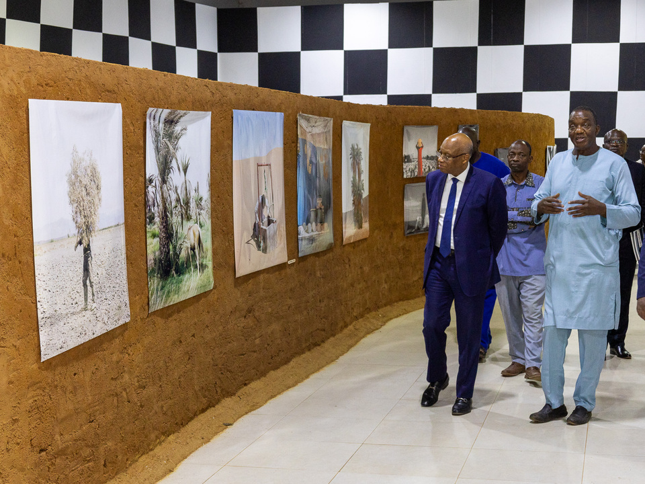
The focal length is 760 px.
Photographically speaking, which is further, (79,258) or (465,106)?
(465,106)

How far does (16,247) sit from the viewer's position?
2744 mm

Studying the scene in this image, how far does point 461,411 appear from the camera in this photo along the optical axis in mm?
4337

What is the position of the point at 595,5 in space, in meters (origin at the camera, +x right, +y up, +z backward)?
(3.34, 2.89, -9.15)

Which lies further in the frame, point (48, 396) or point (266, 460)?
point (266, 460)

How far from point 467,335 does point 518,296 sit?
90 cm

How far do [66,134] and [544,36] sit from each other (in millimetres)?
7709

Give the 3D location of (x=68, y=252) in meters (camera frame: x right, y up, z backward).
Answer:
(-0.99, -0.04, -3.00)

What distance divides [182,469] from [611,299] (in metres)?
2.38

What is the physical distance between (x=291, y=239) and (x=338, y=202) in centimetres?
94

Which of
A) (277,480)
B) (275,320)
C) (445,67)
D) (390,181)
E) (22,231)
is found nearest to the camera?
(22,231)

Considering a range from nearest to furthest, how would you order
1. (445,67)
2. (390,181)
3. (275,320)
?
(275,320), (390,181), (445,67)

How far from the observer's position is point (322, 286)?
586 cm

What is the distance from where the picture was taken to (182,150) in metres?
3.86

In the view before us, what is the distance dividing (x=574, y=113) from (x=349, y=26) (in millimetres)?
6295

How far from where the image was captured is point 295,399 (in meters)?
4.70

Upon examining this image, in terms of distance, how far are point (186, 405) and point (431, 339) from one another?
4.84 ft

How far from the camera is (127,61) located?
836 cm

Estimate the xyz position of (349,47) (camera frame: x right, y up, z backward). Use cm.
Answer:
(35, 254, -990)

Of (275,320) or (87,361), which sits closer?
(87,361)

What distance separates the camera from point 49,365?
293 cm

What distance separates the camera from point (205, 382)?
4.25 meters

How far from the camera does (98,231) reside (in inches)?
125
